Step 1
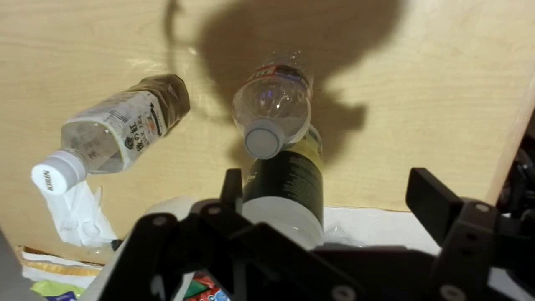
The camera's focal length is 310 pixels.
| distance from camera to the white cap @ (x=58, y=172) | 238 millimeters. |
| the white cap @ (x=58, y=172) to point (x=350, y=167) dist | 348 millimeters. |
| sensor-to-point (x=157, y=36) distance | 395 millimeters. |
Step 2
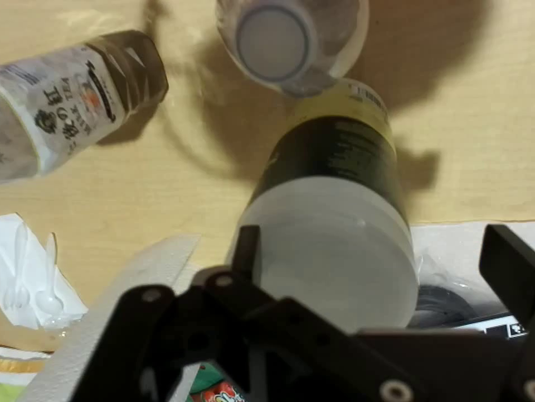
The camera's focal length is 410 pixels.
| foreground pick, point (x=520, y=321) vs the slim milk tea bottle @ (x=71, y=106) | Point (x=520, y=321). |
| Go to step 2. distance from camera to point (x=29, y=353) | 605 millimeters. |
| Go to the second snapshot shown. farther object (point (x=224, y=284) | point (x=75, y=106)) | Point (x=75, y=106). |
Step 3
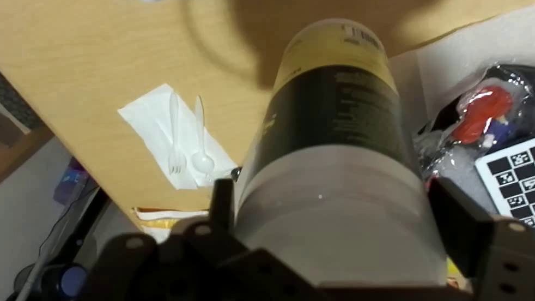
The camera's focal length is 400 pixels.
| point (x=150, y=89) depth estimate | 520 millimeters. |
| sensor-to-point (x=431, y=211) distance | 147 millimeters. |
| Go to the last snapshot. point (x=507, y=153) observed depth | 418 millimeters. |
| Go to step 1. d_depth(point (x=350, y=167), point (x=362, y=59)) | 72 millimeters. |
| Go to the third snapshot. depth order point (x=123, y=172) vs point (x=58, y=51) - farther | Point (x=123, y=172). |
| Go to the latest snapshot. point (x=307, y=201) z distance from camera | 135 millimeters. |
